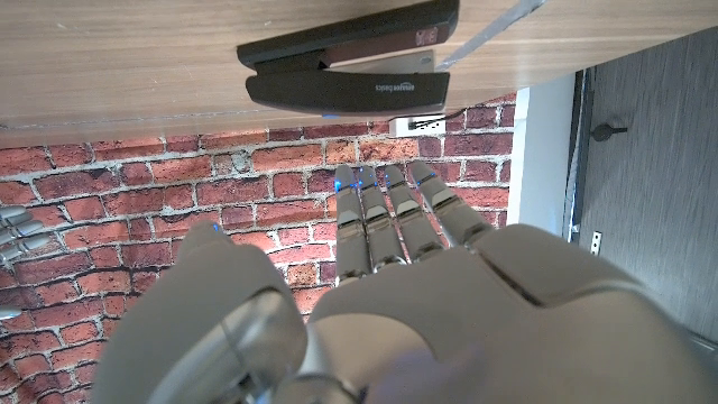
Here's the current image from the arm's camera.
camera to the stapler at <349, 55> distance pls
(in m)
The stapler at <349, 55> sits about 0.175 m away.
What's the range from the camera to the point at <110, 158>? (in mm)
674 mm or so.
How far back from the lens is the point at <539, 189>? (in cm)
I'd say 163.9 cm.
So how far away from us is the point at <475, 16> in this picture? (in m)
I'd say 0.167 m.
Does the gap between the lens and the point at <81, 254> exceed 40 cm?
Yep.
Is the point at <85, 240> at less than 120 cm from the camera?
Yep.
